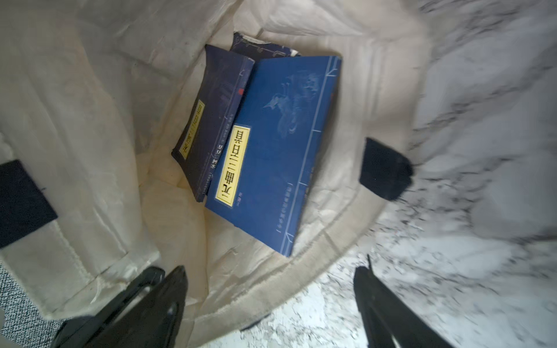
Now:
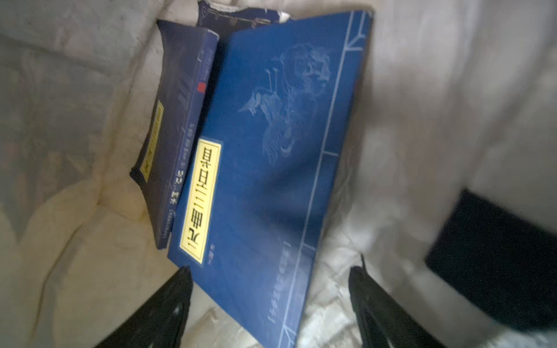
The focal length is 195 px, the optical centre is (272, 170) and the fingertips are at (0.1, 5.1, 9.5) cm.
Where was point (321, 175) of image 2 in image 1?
[311, 142]
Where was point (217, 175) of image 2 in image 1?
[246, 148]
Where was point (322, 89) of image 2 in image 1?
[314, 95]
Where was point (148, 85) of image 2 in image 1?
[192, 88]
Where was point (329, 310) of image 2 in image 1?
[313, 224]
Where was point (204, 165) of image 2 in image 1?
[237, 141]
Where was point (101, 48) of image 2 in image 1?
[171, 62]
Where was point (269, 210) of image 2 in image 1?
[280, 165]
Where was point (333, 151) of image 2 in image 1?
[318, 129]
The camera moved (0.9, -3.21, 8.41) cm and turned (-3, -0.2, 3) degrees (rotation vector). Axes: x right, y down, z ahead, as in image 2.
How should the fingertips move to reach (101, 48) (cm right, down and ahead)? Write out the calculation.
Same point in image 1: (171, 62)
Lens distortion: small
With the camera's turn undone = (171, 62) rotated by (3, 0.2, -3) degrees = (163, 54)
Shift in x = 163 − 101 = 62 px
Pixels from centre = 163 − 272 = -109 px
Depth = (focal length × move right − pixels from centre × move ahead) / shift = (195 × 0.9 − (-109) × 8.41) / 62 = (175.5 − (-916.69)) / 62 = 1092.19 / 62 = 17.6 cm
Right of the camera ≈ -15.5 cm
Down from the camera ≈ -10.3 cm
From the fingertips = (right, down, depth) − fingertips = (-15.5, -10.3, 17.6) − (0.1, 5.1, 9.5) = (-15.6, -15.4, 8.1) cm
Between the fingers? no
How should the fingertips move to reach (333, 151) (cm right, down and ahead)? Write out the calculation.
Same point in image 1: (318, 129)
Lens distortion: small, but non-square pixels can throw off triangulation
Estimated depth ≈ 10.0 cm
Right of the camera = (x − centre x) × depth / focal length = (333 − 272) × 10.0 / 195 = 3.1 cm
Down from the camera = (y − centre y) × depth / focal length = (151 − 170) × 10.0 / 195 = -1.0 cm
From the fingertips = (right, down, depth) − fingertips = (3.1, -1.0, 10.0) − (0.1, 5.1, 9.5) = (3.0, -6.1, 0.5) cm
Between the fingers? no
